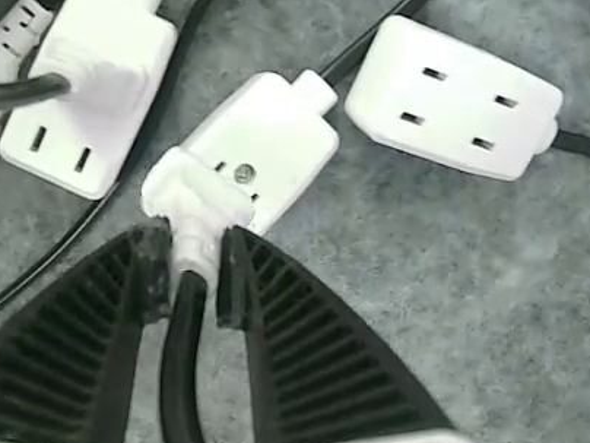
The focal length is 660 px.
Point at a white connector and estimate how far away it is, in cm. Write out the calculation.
Position in the image: (248, 145)
Opposite edges: (229, 182), (326, 84)
Size in the image = √((326 - 229)² + (182 - 84)²) = 138 px
Real size ≈ 3.6 cm
Depth = focal length × real size / size in the image = 660 × 3.6 / 138 = 17.2 cm
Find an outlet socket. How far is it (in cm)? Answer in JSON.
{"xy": [451, 100], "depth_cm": 16.3}
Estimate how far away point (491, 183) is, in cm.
19.2
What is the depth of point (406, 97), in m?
0.162
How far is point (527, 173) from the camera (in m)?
0.192
